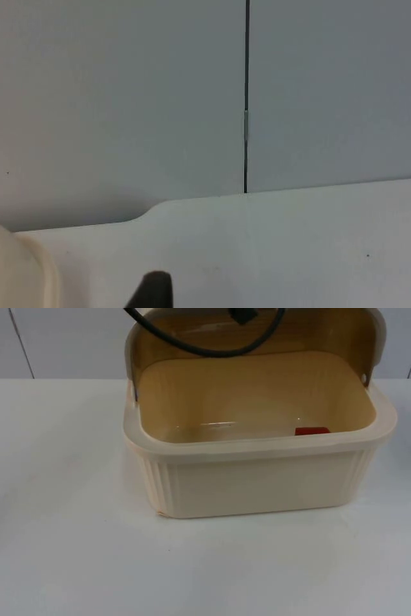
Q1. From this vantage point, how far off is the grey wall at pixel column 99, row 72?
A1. about 50.1 centimetres

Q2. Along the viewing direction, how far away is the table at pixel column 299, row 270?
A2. about 56.7 centimetres

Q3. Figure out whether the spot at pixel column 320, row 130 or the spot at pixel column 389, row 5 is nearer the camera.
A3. the spot at pixel column 389, row 5

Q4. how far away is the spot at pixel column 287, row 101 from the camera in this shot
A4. about 55.0 centimetres

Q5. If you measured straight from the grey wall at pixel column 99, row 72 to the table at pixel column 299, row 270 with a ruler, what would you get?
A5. about 31.7 centimetres

